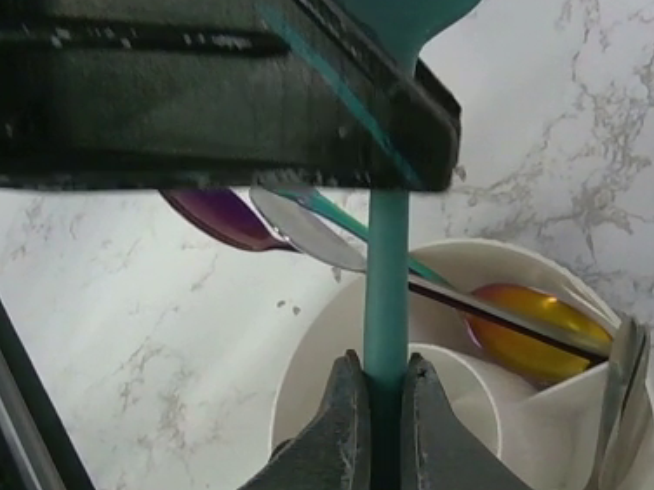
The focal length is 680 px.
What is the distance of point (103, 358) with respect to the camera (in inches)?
18.82

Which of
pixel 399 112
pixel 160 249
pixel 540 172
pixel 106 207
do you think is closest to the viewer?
pixel 399 112

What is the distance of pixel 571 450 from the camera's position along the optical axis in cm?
24.9

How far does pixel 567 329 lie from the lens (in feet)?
0.848

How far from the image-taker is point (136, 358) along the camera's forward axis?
18.14 inches

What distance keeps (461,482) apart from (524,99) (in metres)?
0.311

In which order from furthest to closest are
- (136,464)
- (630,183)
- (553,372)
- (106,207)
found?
1. (106,207)
2. (136,464)
3. (630,183)
4. (553,372)

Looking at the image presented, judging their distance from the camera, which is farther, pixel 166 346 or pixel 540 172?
pixel 166 346

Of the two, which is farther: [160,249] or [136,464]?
[160,249]

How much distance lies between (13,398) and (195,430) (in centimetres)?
18.1

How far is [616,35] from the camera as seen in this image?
0.340 metres

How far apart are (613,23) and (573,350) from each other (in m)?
0.186

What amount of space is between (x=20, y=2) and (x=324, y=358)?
18.9 centimetres

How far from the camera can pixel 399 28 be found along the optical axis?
0.389 ft

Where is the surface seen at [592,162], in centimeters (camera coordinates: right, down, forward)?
(13.2, -4.1, 32.9)

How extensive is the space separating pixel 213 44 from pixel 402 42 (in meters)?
0.032

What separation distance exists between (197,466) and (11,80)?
335mm

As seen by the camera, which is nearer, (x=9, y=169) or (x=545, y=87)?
(x=9, y=169)

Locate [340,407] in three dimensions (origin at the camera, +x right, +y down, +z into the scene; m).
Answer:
(0.002, 0.027, 0.113)

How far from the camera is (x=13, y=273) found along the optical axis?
55.9 cm

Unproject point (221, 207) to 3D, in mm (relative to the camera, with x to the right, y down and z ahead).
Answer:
(-38, -13, 257)

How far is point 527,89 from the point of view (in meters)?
0.359

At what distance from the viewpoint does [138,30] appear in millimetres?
114
